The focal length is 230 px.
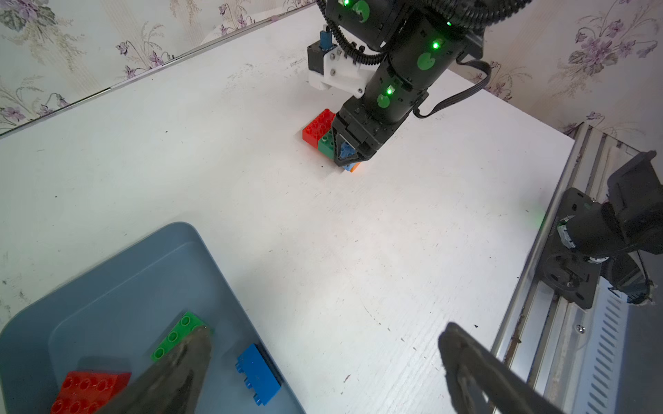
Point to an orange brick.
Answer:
(354,167)

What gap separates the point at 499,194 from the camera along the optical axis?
39.9 cm

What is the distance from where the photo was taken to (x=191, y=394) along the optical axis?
82mm

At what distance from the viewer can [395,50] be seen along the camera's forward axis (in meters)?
0.209

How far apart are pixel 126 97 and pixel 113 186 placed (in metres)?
0.186

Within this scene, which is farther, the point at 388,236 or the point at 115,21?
the point at 115,21

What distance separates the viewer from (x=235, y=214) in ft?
1.098

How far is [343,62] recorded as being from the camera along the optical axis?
27.1 cm

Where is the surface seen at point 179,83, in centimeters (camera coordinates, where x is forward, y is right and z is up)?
(45.0, -28.8, 21.8)

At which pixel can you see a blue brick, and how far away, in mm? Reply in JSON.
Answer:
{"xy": [258, 374], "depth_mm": 223}

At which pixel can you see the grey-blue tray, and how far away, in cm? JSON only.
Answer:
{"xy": [144, 257], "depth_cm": 28.2}

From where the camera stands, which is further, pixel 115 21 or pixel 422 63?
pixel 115 21

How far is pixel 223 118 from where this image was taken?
16.51 inches

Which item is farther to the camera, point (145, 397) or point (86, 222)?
point (86, 222)

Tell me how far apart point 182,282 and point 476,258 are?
40.0cm

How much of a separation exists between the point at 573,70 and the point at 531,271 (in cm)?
44.2

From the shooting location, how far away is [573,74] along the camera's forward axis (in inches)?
19.30

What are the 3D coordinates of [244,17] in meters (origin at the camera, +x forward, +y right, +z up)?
(0.572, -0.204, 0.430)

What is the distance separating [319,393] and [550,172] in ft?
1.726

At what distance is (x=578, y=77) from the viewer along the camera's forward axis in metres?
0.486

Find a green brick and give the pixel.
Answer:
(177, 333)
